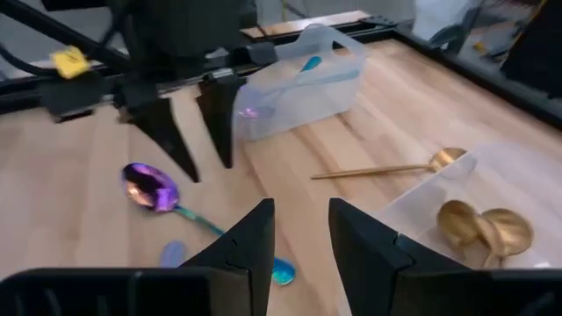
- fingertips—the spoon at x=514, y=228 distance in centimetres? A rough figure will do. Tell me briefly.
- Close to 23cm.
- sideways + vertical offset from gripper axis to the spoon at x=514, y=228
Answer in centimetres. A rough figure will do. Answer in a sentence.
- It's 19cm right and 8cm down in the gripper's frame.
